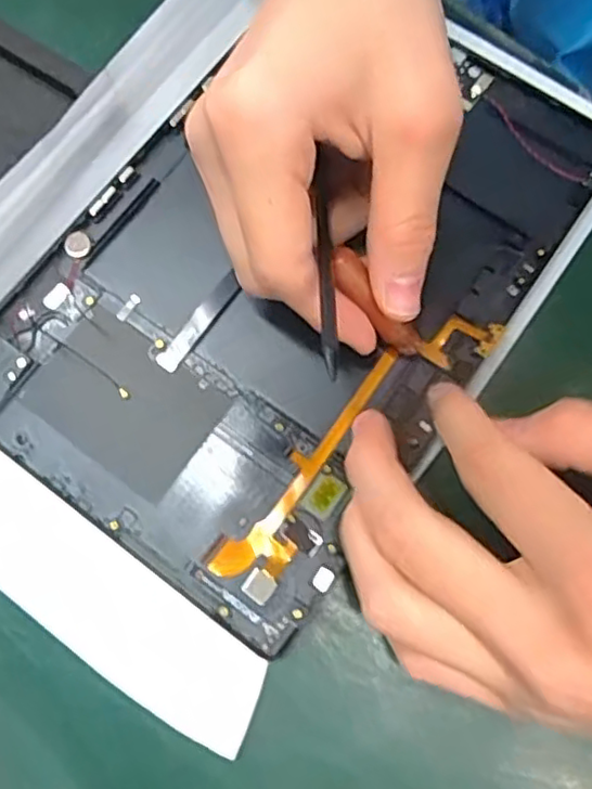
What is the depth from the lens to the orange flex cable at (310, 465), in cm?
24.4
